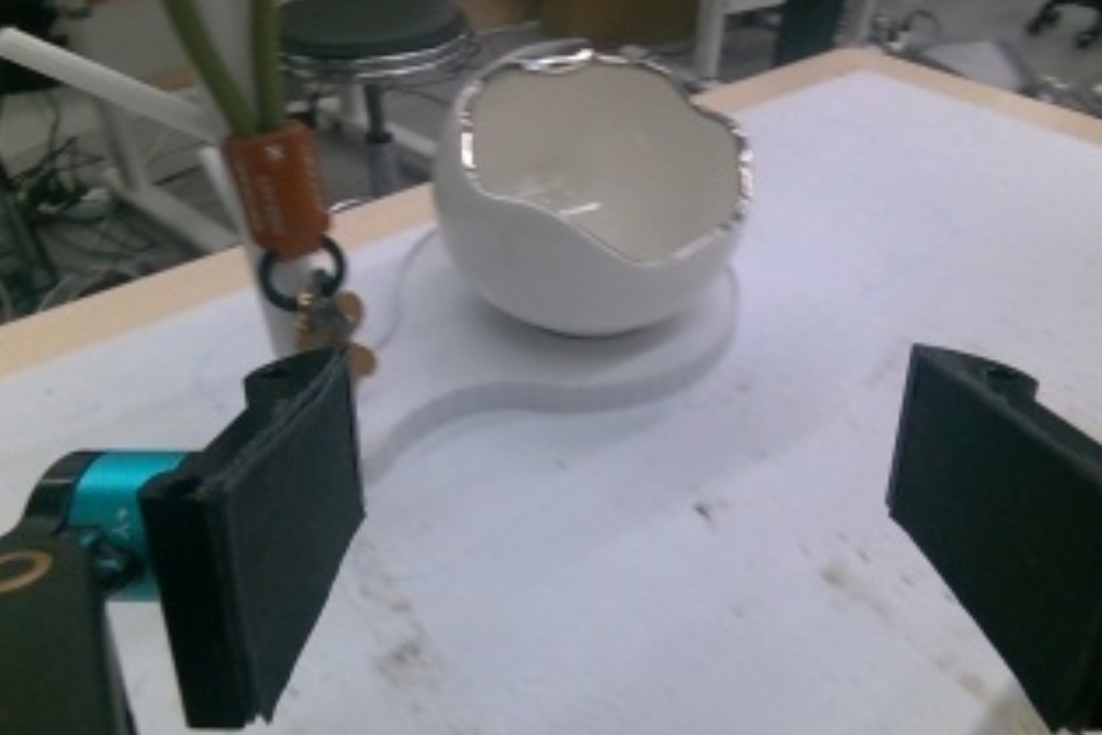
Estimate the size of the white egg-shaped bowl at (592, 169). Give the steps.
Physical size ≈ 12.5 cm
Edges: (435, 160), (739, 228)
Size in the image = √((739 - 435)² + (228 - 160)²) = 312 px
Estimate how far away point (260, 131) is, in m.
0.208
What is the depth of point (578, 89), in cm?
33.8
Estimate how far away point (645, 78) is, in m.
0.347
